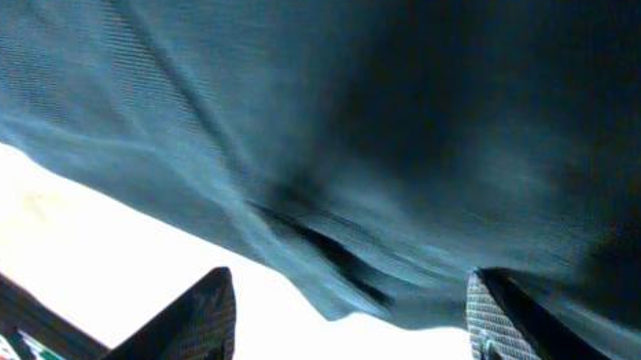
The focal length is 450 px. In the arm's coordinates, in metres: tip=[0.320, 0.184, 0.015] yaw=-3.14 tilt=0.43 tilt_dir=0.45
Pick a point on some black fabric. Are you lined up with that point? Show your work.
Black fabric: pixel (409, 87)
Spot straight below the gripper: (381, 233)
Offset right in the picture ≈ 0.005 m
Offset up in the picture ≈ 0.044 m
Picture right, in the arm's axes = (cos(yaw), sin(yaw)) = (cos(-3.14), sin(-3.14)) = (-1.000, -0.002)
Picture up, in the arm's axes = (-sin(yaw), cos(yaw)) = (0.002, -1.000)
Move = offset right × picture right + offset up × picture up = 0.005 × (-1.000, -0.002) + 0.044 × (0.002, -1.000) = (-0.005, -0.044) m
Goal = tip + move = (0.320, 0.184) + (-0.005, -0.044) = (0.315, 0.140) m
Distance to move = √((-0.005)² + (-0.044)²) = 0.044 m
Lined up (within 0.02 m)? 0.044 ≥ 0.02, so no
